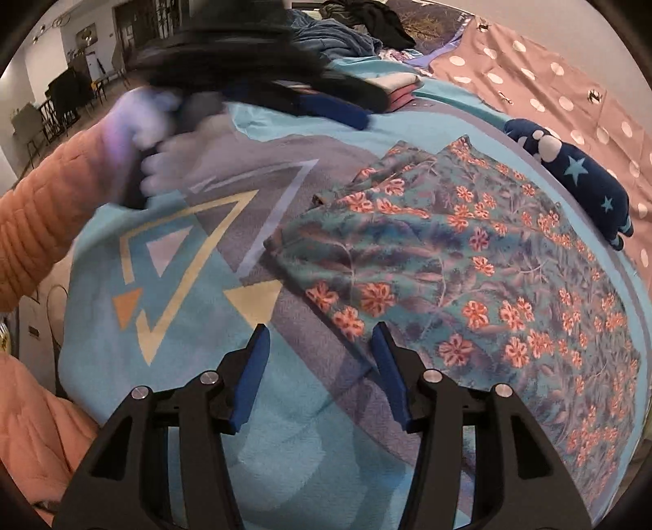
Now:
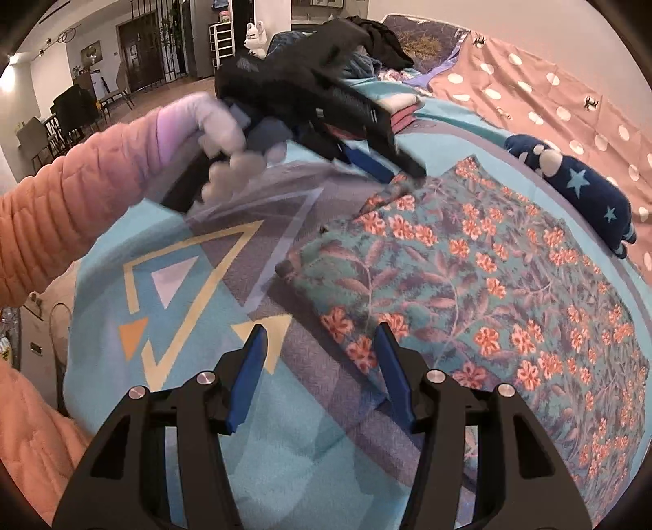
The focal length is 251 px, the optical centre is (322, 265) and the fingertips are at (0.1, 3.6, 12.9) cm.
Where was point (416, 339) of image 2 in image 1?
[402, 308]
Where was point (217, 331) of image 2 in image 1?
[210, 298]
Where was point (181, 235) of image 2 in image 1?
[177, 206]
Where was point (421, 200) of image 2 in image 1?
[411, 183]
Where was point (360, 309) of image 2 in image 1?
[343, 281]
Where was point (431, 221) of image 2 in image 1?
[422, 204]
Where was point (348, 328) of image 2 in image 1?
[333, 298]
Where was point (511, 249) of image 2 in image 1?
[509, 226]
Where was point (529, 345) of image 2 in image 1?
[519, 322]
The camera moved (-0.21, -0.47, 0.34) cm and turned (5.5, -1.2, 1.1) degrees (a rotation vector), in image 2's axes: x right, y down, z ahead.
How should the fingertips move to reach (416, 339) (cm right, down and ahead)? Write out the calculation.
In image 1: (402, 308)
Lens distortion: small
With the camera's turn undone = (402, 308) rotated by (-5.5, 1.2, -1.1) degrees = (411, 332)
Shift in y = 332 - 339 = -7 px, too small to triangulate
Depth by eye: about 11.9 cm
Right of the camera: about 4.9 cm
Down from the camera: about 3.8 cm
Offset = (right, down, depth) - fingertips = (4.9, 3.8, 11.9) - (0.1, 3.6, 12.9) = (4.8, 0.2, -1.0) cm
Between the fingers? maybe
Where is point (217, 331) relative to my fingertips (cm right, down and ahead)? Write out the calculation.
In image 1: (210, 298)
Lens distortion: small
With the camera's turn undone = (210, 298) rotated by (-5.5, 1.2, -1.1) degrees = (215, 325)
Shift in y = 325 - 331 = -6 px, too small to triangulate
Depth by eye: about 13.1 cm
Right of the camera: about -6.0 cm
Down from the camera: about 3.8 cm
Offset = (right, down, depth) - fingertips = (-6.0, 3.8, 13.1) - (0.1, 3.6, 12.9) = (-6.1, 0.2, 0.2) cm
Between the fingers? no
